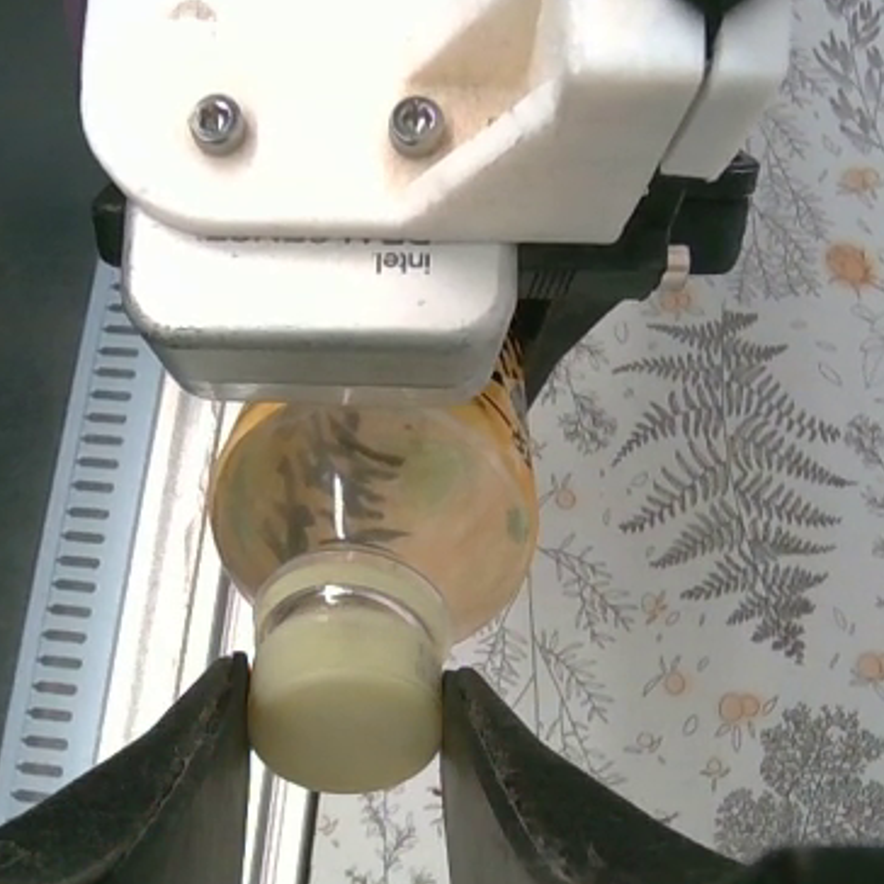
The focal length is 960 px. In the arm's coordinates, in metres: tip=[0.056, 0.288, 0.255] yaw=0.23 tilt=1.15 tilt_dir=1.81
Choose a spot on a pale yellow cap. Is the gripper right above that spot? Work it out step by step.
Pale yellow cap: pixel (346, 673)
Spot straight below the gripper: (348, 684)
Gap right in the picture ≈ 0.000 m
Gap up in the picture ≈ -0.001 m
Picture right, in the arm's axes = (cos(yaw), sin(yaw)) = (cos(0.23), sin(0.23)) = (0.974, 0.228)
Picture up, in the arm's axes = (-sin(yaw), cos(yaw)) = (-0.228, 0.974)
Move = gap right × picture right + gap up × picture up = 0.000 × (0.974, 0.228) + (-0.001) × (-0.228, 0.974) = (0.000, -0.001) m
Target = tip + move = (0.056, 0.288) + (0.000, -0.001) = (0.056, 0.287) m
Length of the move = √(0.000² + (-0.001)²) = 0.001 m
Lined up (within 0.02 m)? 0.001 < 0.02, so yes
